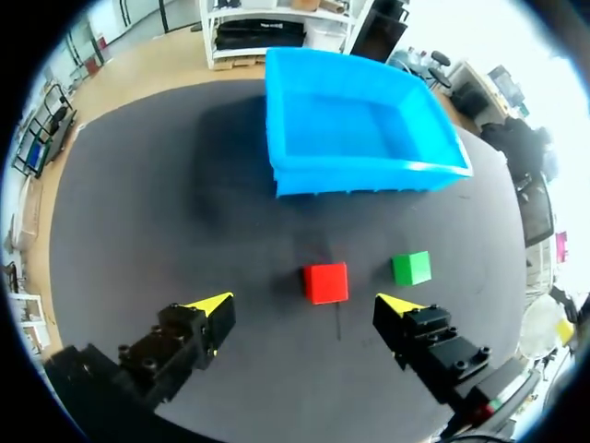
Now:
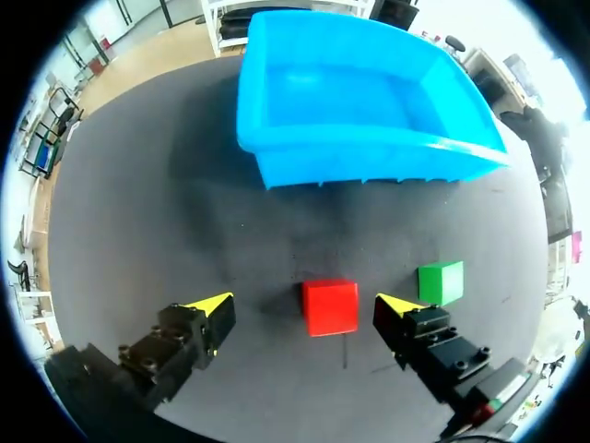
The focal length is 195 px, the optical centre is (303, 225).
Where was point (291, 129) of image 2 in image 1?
[307, 157]
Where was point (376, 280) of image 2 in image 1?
[360, 265]
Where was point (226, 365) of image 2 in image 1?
[240, 342]
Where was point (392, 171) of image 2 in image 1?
[370, 184]
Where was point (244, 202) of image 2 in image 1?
[258, 206]
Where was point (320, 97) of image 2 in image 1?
[316, 123]
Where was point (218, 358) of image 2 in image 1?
[233, 337]
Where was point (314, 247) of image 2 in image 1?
[313, 241]
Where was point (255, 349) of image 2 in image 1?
[267, 325]
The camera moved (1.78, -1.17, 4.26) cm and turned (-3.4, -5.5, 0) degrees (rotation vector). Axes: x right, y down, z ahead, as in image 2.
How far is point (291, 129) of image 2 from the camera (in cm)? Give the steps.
Same point in image 1: (307, 157)
Lens distortion: too large to triangulate
Estimated depth ≈ 6.8 cm
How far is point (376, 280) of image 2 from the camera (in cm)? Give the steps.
Same point in image 1: (360, 265)
Lens distortion: too large to triangulate
Estimated depth ≈ 13.3 cm
